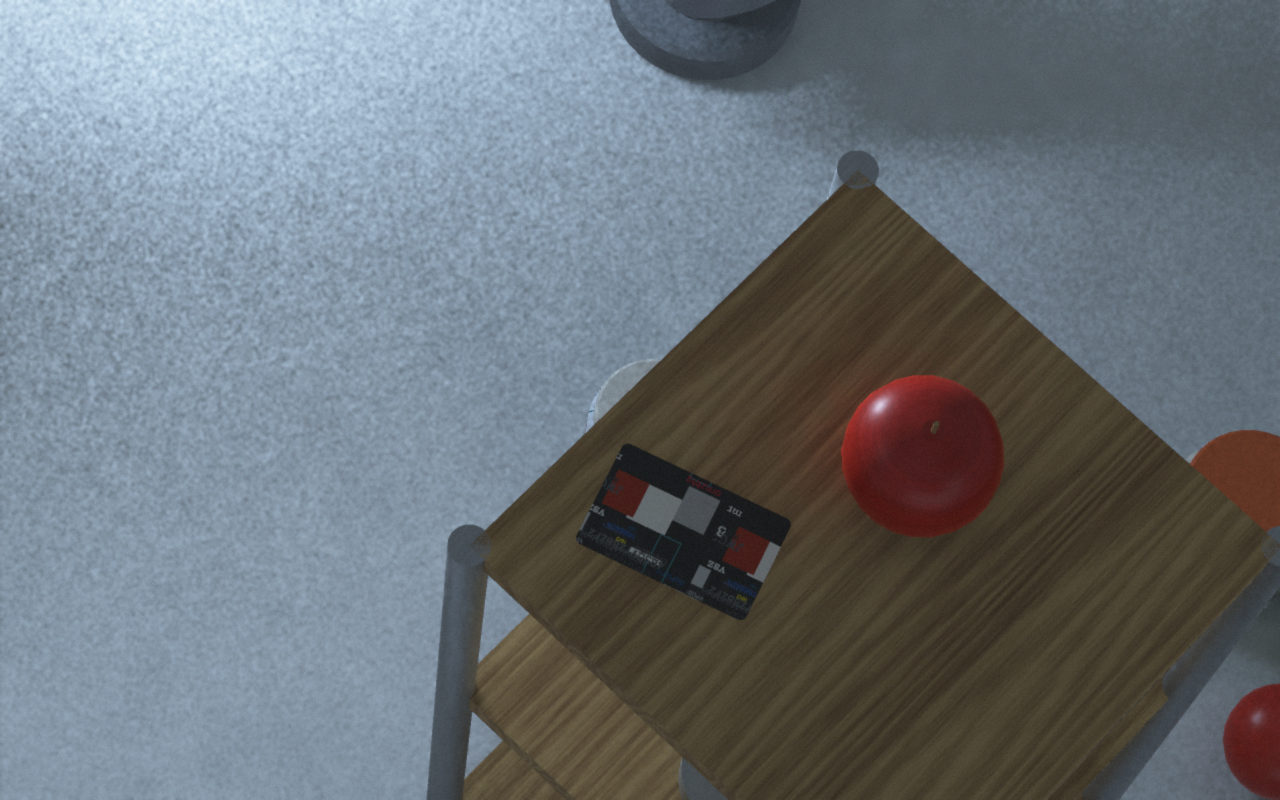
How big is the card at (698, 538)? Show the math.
Actual size ~ 8.5 cm
Edges: (599, 491), (767, 571)
Size in pixels = sqrt((767 - 599)**2 + (571 - 491)**2) = 186 px
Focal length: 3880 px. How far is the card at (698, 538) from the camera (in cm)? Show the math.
Distance = focal length * actual size / size in pixels = 3880 * 8.5 / 186 = 177.3 cm
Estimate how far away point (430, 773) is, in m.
2.131
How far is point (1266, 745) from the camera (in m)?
2.200
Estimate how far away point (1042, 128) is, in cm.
238.8
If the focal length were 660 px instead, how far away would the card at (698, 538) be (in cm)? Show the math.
Distance = focal length * actual size / size in pixels = 660 * 8.5 / 186 = 30.2 cm
